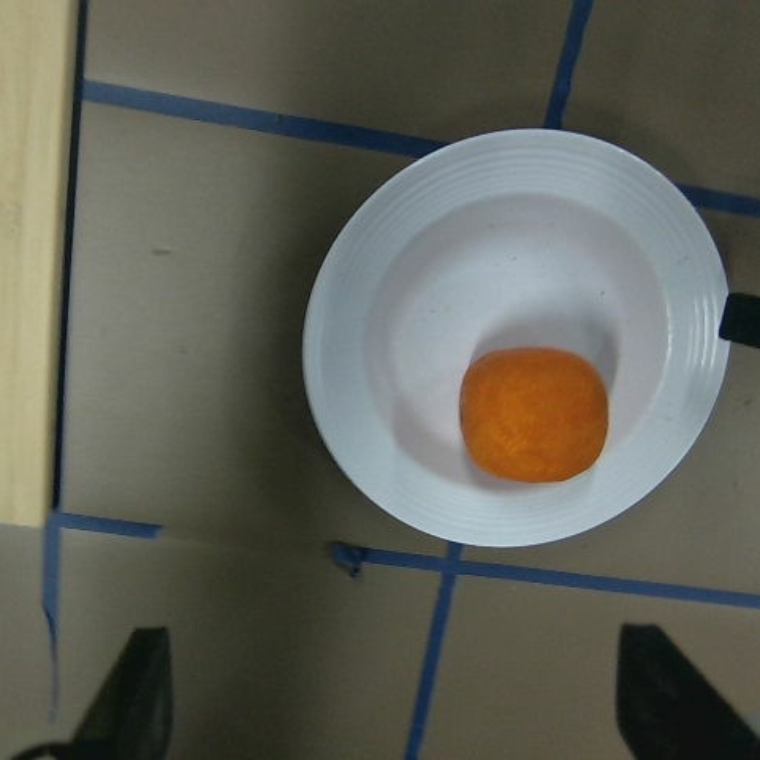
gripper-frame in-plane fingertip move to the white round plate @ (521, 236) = right 8.5 cm, up 10.8 cm
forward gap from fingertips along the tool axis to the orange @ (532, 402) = 20.7 cm
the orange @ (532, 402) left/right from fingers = right 8.6 cm
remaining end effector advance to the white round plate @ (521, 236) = 23.6 cm
